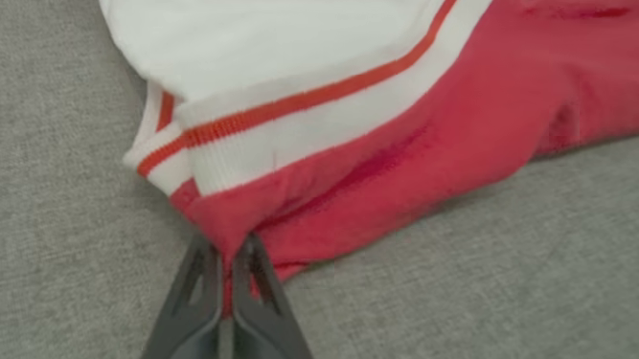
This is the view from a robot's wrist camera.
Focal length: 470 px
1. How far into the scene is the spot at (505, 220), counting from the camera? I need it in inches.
About 5.7 in.
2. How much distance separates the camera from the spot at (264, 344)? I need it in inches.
About 2.9 in.
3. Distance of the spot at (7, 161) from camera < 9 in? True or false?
True.
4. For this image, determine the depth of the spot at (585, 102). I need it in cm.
About 17.8 cm.
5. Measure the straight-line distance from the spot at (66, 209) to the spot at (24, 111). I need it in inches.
About 1.6 in.
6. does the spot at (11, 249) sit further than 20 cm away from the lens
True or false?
False.
